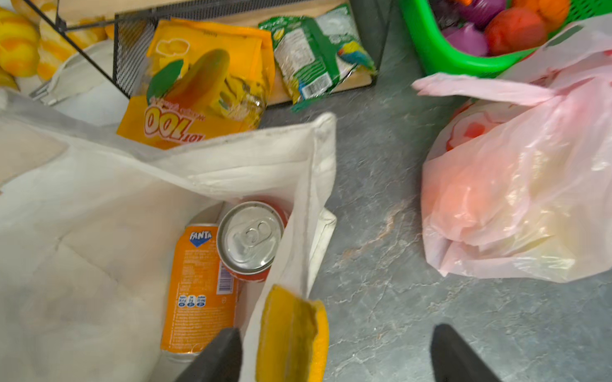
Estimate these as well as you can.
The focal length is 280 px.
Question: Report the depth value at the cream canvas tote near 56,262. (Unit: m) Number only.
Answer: 0.223

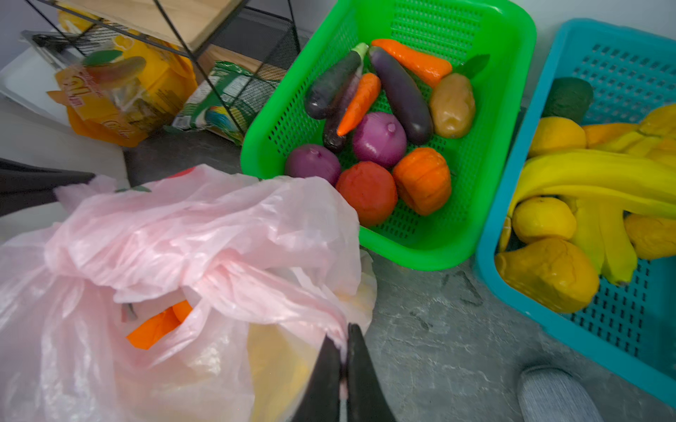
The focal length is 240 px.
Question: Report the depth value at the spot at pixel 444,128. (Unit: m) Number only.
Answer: 0.326

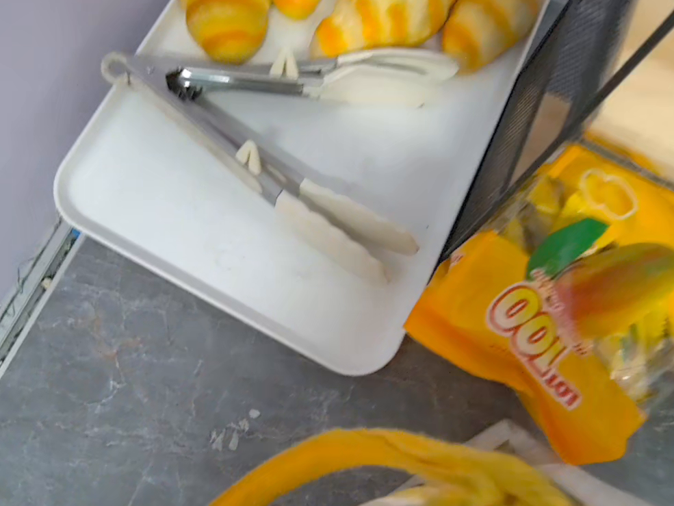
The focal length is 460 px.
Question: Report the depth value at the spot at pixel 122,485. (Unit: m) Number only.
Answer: 0.277

